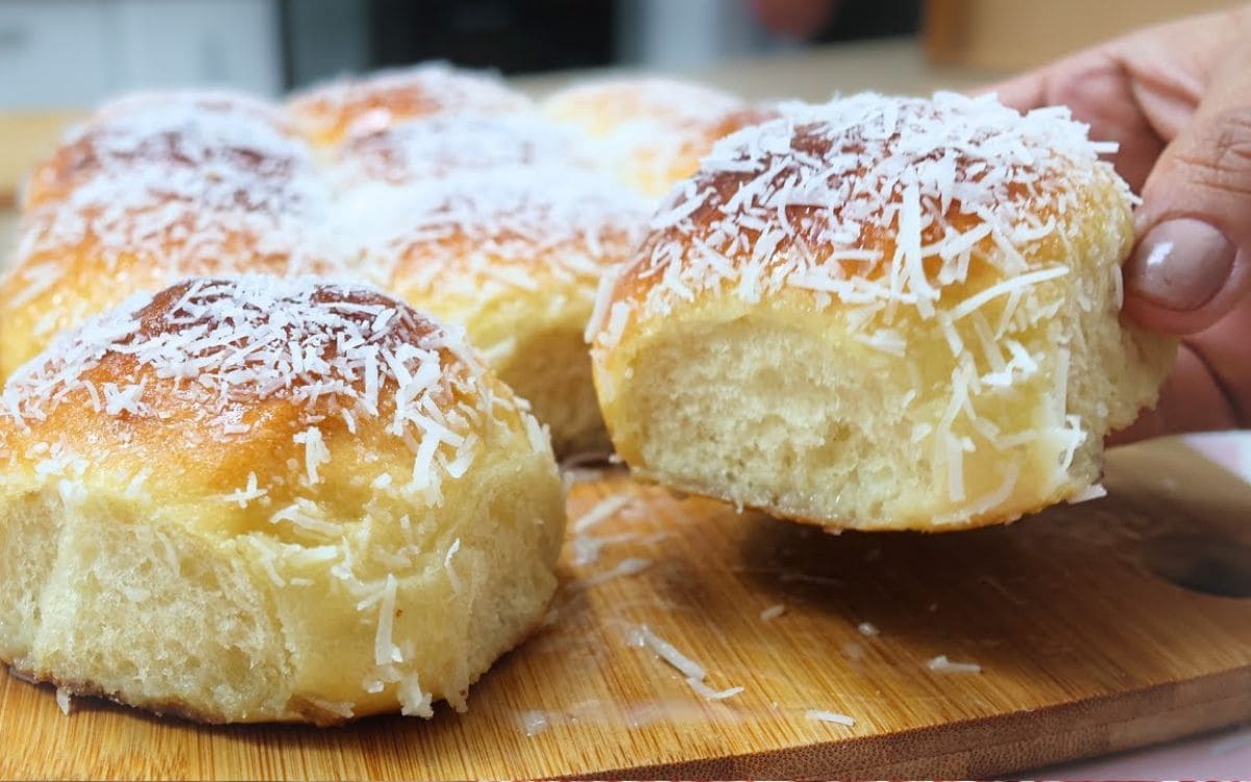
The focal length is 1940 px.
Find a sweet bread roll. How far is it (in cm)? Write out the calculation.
Pixel: (883, 319)
Endpoints: (598, 359), (1119, 279)
Span in pixels = sqrt((1119 - 598)**2 + (359 - 279)**2) = 527 px
True span ~ 7.3 cm
Distance from the camera = focal length * true span / span in pixels = 1940 * 7.3 / 527 = 26.9 cm
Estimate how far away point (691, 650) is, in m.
0.28
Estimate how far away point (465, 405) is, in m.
0.27
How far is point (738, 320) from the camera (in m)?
0.27
